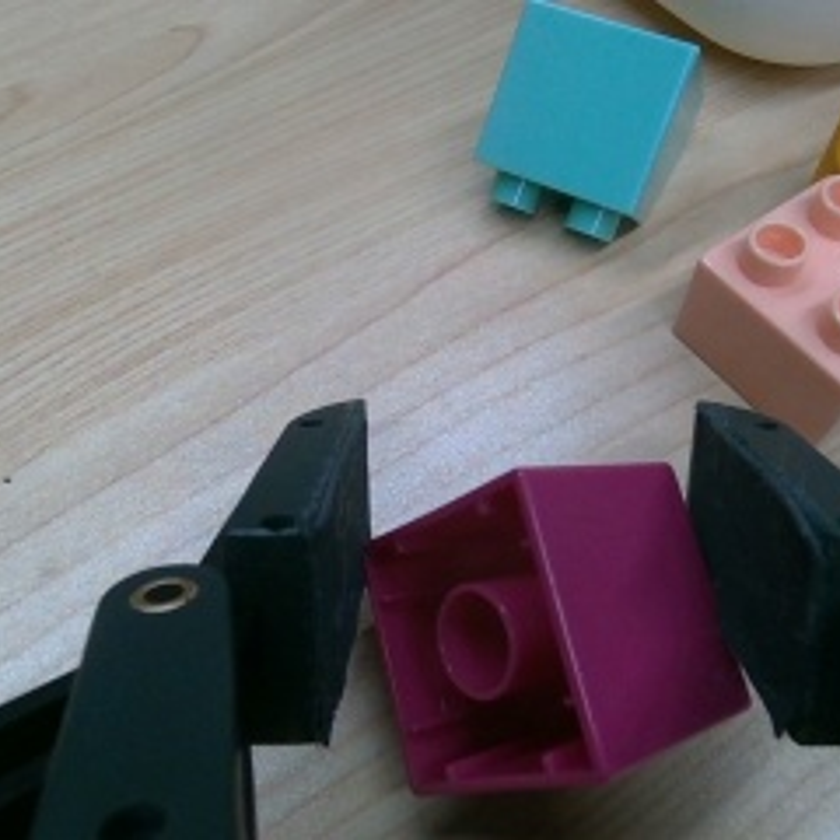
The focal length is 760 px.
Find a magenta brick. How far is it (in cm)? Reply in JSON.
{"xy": [502, 722], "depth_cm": 8.5}
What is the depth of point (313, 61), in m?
0.17
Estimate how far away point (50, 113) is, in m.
0.17
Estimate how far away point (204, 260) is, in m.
0.14
